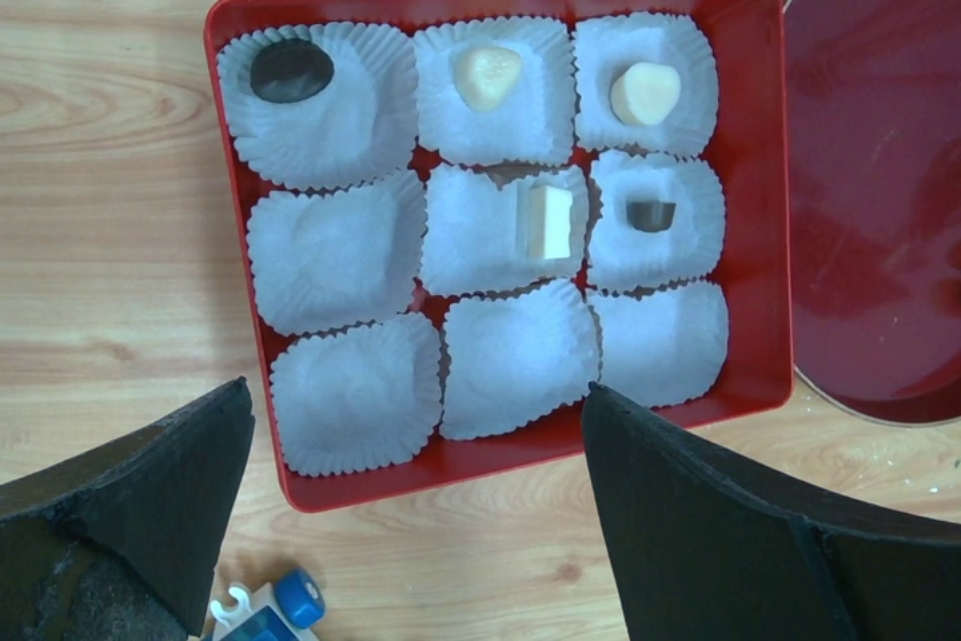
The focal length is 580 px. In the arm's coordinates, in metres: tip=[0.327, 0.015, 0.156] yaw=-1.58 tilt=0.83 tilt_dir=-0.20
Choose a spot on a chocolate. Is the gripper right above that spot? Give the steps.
Chocolate: pixel (291, 67)
Where the gripper would land: (362, 342)
Gap right in the image ≈ -0.032 m
Gap up in the image ≈ 0.122 m
Image right, in the arm's axes = (cos(yaw), sin(yaw)) = (cos(-1.58), sin(-1.58)) = (-0.009, -1.000)
Image up, in the arm's axes = (-sin(yaw), cos(yaw)) = (1.000, -0.009)
Move = gap right × image right + gap up × image up = -0.032 × (-0.009, -1.000) + 0.122 × (1.000, -0.009) = (0.122, 0.031) m
New position = tip + move = (0.327, 0.015) + (0.122, 0.031) = (0.449, 0.046) m
Length of the move = √(0.122² + 0.031²) = 0.126 m
Lined up (within 0.02 m)? 0.126 ≥ 0.02, so no
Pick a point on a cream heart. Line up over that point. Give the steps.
Cream heart: pixel (487, 67)
Where the gripper would land: (362, 342)
Gap right in the image ≈ 0.058 m
Gap up in the image ≈ 0.132 m
Image right, in the arm's axes = (cos(yaw), sin(yaw)) = (cos(-1.58), sin(-1.58)) = (-0.009, -1.000)
Image up, in the arm's axes = (-sin(yaw), cos(yaw)) = (1.000, -0.009)
Move = gap right × image right + gap up × image up = 0.058 × (-0.009, -1.000) + 0.132 × (1.000, -0.009) = (0.131, -0.059) m
New position = tip + move = (0.327, 0.015) + (0.131, -0.059) = (0.458, -0.044) m
Length of the move = √(0.131² + (-0.059)²) = 0.144 m
Lined up to begin with (within 0.02 m)? 0.144 ≥ 0.02, so no
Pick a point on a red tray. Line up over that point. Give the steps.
Red tray: pixel (441, 466)
Where the gripper would land: (362, 342)
Gap right in the image ≈ 0.037 m
Gap up in the image ≈ -0.058 m
Image right, in the arm's axes = (cos(yaw), sin(yaw)) = (cos(-1.58), sin(-1.58)) = (-0.009, -1.000)
Image up, in the arm's axes = (-sin(yaw), cos(yaw)) = (1.000, -0.009)
Move = gap right × image right + gap up × image up = 0.037 × (-0.009, -1.000) + (-0.058) × (1.000, -0.009) = (-0.058, -0.036) m
New position = tip + move = (0.327, 0.015) + (-0.058, -0.036) = (0.269, -0.021) m
Length of the move = √((-0.058)² + (-0.036)²) = 0.068 m
Lined up to begin with (within 0.02 m)? 0.068 ≥ 0.02, so no
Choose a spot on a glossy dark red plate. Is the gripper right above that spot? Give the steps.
Glossy dark red plate: pixel (880, 79)
Where the gripper would land: (362, 342)
Gap right in the image ≈ 0.310 m
Gap up in the image ≈ 0.154 m
Image right, in the arm's axes = (cos(yaw), sin(yaw)) = (cos(-1.58), sin(-1.58)) = (-0.009, -1.000)
Image up, in the arm's axes = (-sin(yaw), cos(yaw)) = (1.000, -0.009)
Move = gap right × image right + gap up × image up = 0.310 × (-0.009, -1.000) + 0.154 × (1.000, -0.009) = (0.151, -0.311) m
New position = tip + move = (0.327, 0.015) + (0.151, -0.311) = (0.478, -0.296) m
Length of the move = √(0.151² + (-0.311)²) = 0.346 m
Lined up (within 0.02 m)? 0.346 ≥ 0.02, so no
